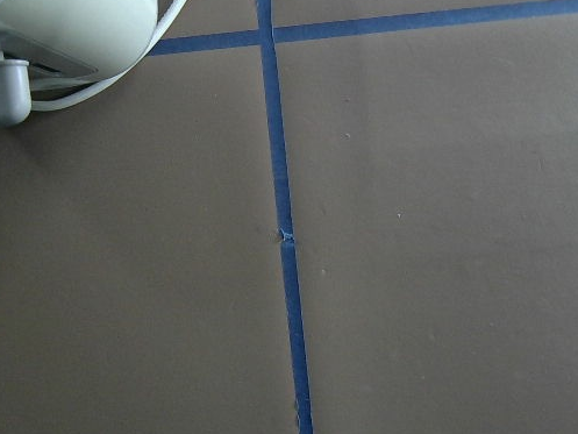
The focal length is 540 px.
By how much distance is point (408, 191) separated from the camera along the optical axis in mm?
359

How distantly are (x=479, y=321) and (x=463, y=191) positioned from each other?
8.9 cm

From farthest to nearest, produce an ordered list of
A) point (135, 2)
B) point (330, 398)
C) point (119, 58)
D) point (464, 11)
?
point (330, 398), point (464, 11), point (119, 58), point (135, 2)

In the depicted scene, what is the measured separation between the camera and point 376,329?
0.369m

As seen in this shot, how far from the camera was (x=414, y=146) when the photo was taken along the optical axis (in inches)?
13.99

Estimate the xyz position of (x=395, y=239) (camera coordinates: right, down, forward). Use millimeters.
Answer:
(71, 15, 362)

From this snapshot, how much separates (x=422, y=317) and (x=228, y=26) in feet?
0.759

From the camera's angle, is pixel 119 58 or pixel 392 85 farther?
pixel 392 85

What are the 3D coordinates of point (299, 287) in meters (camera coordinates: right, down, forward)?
(0.007, 0.048, 0.366)

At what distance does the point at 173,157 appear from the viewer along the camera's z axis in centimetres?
35.7

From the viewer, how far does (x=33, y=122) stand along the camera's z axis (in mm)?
354

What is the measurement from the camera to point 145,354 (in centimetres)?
37.1

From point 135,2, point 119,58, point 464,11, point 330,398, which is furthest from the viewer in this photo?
point 330,398

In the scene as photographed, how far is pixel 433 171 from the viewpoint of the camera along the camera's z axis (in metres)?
0.357

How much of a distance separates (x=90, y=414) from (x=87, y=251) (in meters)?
0.114

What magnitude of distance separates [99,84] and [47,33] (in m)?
0.124

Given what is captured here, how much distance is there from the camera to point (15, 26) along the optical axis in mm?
205

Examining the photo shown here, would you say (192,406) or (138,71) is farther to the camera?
(192,406)

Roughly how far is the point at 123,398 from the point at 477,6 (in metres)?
0.351

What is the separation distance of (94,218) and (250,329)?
5.07 inches

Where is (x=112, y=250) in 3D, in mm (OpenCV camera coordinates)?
(-119, 23, 363)

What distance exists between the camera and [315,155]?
35.6 cm
